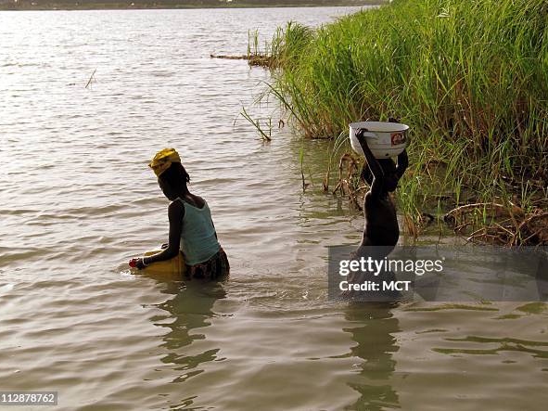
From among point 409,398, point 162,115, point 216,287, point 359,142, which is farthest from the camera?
point 162,115

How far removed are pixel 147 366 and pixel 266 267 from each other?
5.20 feet

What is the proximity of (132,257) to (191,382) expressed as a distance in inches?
84.0

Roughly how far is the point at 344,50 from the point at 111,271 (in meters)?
3.89

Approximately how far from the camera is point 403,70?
6.87 metres

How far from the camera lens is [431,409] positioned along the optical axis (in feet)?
10.3

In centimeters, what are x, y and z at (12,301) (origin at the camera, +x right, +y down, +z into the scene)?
(-173, 63, 468)

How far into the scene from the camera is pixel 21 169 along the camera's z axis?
8483 millimetres

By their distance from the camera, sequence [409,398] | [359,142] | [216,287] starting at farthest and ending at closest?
[216,287], [359,142], [409,398]

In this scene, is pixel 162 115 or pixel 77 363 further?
pixel 162 115

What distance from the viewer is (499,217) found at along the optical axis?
5484 millimetres

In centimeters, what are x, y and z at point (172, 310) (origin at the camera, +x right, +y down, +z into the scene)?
(-64, 66, 445)

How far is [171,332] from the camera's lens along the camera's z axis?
4.14m

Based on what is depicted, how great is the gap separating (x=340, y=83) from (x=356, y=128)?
3.49 metres

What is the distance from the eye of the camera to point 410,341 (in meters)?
3.83

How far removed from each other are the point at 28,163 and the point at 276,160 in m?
3.10

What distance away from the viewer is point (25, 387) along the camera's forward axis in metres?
3.57

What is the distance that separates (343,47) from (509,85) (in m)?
2.56

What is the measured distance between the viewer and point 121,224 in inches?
249

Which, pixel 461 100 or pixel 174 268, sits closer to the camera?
pixel 174 268

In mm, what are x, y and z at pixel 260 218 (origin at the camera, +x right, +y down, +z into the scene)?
(-125, 117, 6344)

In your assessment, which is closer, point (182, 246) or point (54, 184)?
point (182, 246)

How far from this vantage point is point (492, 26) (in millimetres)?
5691
